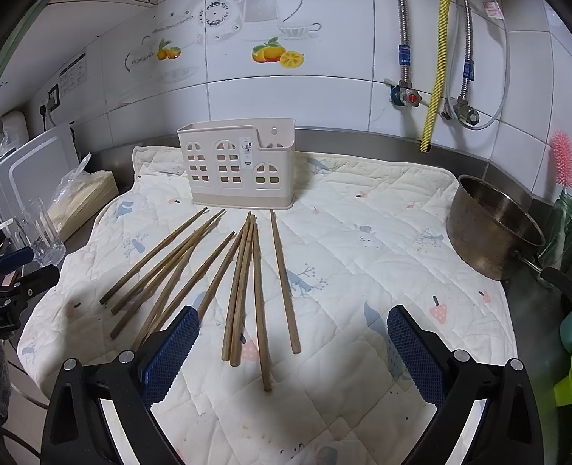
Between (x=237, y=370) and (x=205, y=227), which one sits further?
(x=205, y=227)

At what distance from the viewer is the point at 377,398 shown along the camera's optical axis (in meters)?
0.15

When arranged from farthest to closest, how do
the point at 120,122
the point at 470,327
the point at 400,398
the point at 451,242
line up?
1. the point at 120,122
2. the point at 451,242
3. the point at 470,327
4. the point at 400,398

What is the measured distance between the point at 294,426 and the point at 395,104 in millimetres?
512

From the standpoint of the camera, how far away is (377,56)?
1.051ft

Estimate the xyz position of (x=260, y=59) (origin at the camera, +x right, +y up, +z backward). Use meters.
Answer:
(-0.051, 0.336, -0.358)

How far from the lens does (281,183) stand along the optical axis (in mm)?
363

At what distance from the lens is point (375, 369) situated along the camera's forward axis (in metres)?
0.17

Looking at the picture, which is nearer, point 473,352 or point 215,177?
point 473,352

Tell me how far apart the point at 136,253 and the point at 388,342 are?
0.36 m

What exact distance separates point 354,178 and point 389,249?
0.612 ft

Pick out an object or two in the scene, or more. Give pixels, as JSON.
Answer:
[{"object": "metal pot", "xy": [492, 235]}]

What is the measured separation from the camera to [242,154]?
0.34 m

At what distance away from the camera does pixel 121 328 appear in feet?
0.66

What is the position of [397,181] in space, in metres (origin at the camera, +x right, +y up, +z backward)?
(0.222, 0.105, -0.421)

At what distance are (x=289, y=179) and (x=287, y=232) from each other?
3.52 inches

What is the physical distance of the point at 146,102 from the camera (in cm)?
42.3

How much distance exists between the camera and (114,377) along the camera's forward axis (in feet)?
0.16
